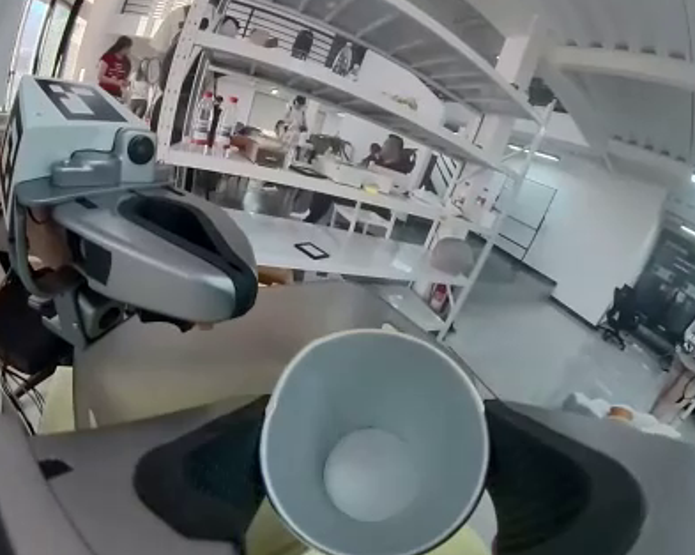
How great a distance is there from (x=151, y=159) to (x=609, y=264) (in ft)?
20.022

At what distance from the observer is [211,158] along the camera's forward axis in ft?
3.021

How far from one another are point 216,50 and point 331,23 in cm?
87.8

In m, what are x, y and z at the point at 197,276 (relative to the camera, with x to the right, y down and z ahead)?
(-0.058, 0.000, 0.097)

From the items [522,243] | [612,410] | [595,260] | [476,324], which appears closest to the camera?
[612,410]

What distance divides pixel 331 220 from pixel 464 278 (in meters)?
1.319

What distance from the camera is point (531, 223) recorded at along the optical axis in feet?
15.854

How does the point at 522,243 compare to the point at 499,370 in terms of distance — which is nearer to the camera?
the point at 499,370

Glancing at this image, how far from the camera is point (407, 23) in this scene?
38.18 inches

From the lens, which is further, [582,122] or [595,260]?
[595,260]

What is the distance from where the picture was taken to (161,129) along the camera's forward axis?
0.799 m

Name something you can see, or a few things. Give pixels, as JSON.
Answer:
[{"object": "grey paper cup", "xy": [374, 444]}]

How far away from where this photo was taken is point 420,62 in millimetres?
1386

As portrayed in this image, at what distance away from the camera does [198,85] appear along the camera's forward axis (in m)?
1.168

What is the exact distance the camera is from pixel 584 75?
176.9 cm

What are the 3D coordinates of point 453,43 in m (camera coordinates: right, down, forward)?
(0.484, -1.143, 0.967)

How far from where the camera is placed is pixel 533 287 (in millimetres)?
4556

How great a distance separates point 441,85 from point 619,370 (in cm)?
460.0
